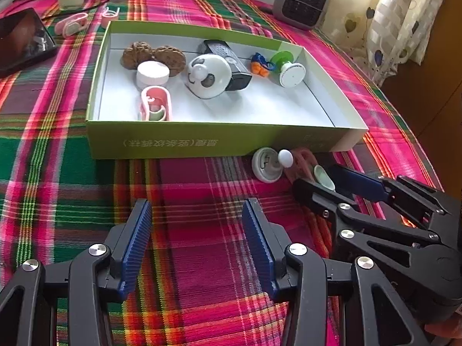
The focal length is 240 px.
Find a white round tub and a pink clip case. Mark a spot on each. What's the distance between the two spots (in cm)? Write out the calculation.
White round tub: pixel (153, 74), depth ~ 18.0 cm
Pink clip case: pixel (155, 104), depth ~ 16.7 cm
Offset across the image ~ 2.8 cm
Depth offset = 18.0 - 16.7 = 1.3 cm
Straight-line distance = sqrt(offset across the image**2 + depth offset**2) = sqrt(2.8**2 + 1.3**2) = 3.1 cm
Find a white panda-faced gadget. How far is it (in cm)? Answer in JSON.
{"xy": [210, 76], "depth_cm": 19.3}
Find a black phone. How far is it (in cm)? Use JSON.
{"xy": [21, 41], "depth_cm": 19.6}
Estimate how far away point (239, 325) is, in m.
0.099
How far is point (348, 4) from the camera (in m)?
0.555
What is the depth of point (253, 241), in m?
0.093
